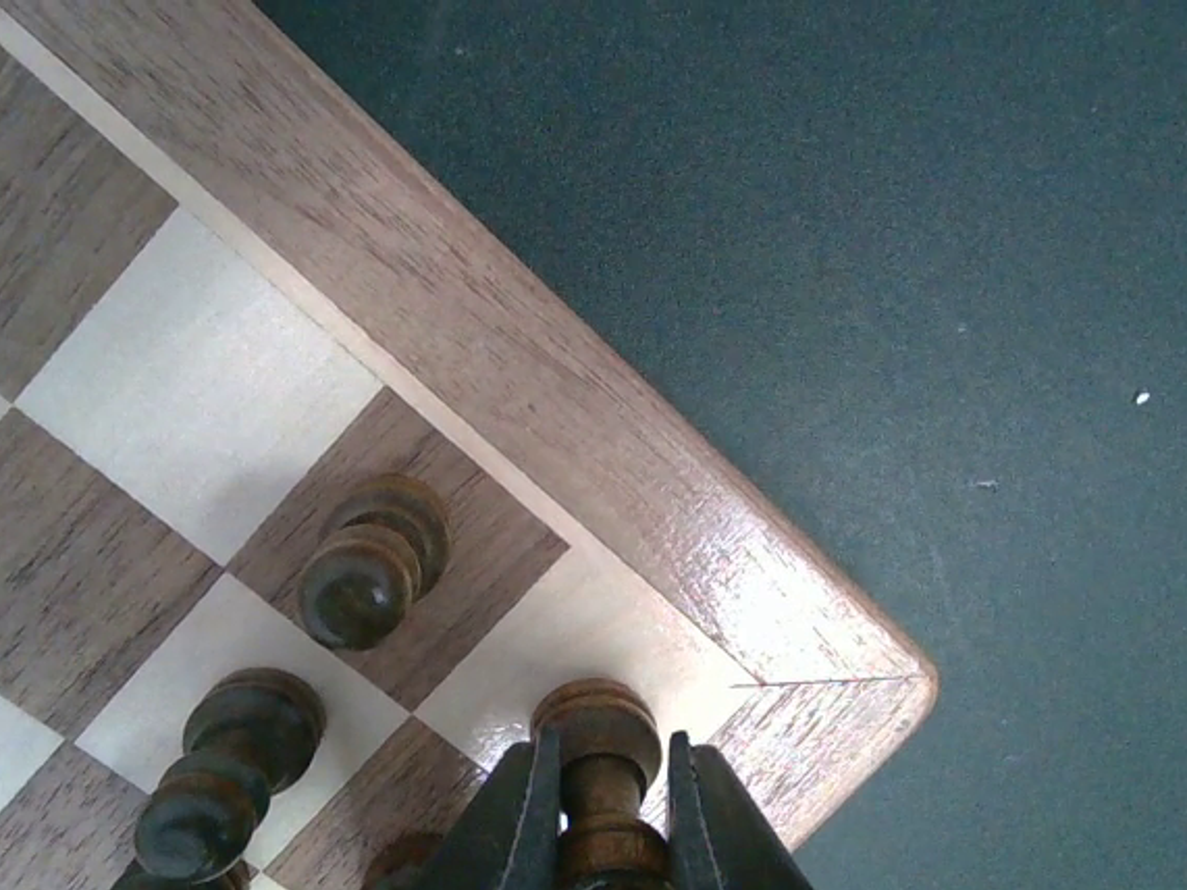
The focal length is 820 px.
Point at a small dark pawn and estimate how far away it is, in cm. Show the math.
Pixel: (256, 728)
Edges: (150, 873), (296, 678)
Size in the image = √((296 - 150)² + (873 - 678)²) = 244 px
True size ≈ 2.8 cm
Depth = focal length × true size / size in the image = 820 × 2.8 / 244 = 9.4 cm
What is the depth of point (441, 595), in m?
0.103
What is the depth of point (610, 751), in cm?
9.6
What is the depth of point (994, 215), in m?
0.126
